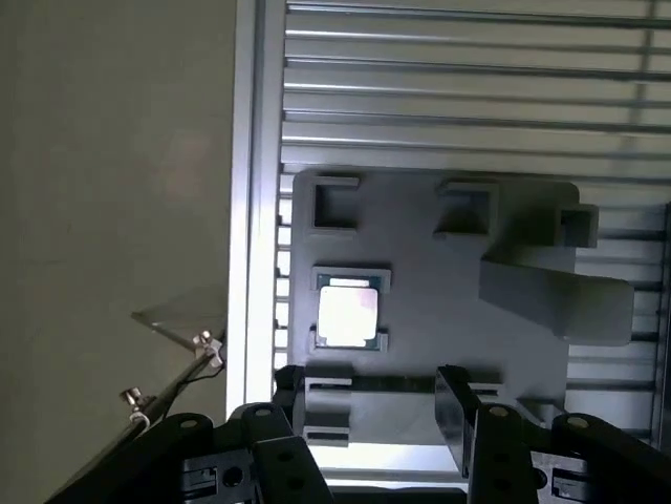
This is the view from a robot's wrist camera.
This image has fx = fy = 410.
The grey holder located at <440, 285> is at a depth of 31.1 cm.
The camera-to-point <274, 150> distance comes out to 31.4 cm.
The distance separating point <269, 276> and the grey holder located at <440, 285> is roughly 13.0 cm.
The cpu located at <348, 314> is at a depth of 29.7 cm.
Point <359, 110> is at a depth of 31.2 cm.
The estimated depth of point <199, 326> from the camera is 119.3 cm.
